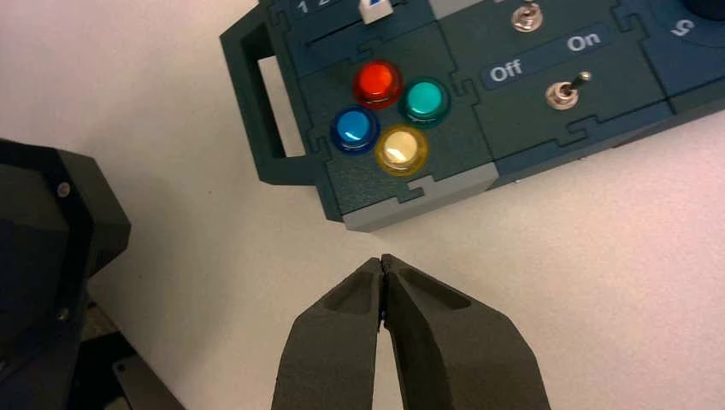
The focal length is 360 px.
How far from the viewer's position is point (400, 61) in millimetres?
233

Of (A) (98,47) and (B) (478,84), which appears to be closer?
(B) (478,84)

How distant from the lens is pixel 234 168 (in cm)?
34.5

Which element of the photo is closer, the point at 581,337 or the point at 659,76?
the point at 659,76

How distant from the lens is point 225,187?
34.5 cm

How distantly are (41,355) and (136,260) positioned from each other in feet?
0.393

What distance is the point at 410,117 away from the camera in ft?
0.737

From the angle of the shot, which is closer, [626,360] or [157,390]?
[626,360]

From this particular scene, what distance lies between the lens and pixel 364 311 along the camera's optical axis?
3.46 inches

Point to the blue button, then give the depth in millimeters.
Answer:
(355,128), 225 millimeters

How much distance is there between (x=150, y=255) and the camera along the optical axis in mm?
356

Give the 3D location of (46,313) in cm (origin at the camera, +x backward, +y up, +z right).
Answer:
(-24.6, -7.3, -21.2)

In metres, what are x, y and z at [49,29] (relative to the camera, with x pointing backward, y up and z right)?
(-0.414, 0.204, -0.353)

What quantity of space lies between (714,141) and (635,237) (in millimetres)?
89

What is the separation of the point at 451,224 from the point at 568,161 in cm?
9.8

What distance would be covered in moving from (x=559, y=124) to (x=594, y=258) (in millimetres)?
124

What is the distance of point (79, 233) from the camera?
24.4cm

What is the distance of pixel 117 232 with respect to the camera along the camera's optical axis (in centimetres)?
26.4
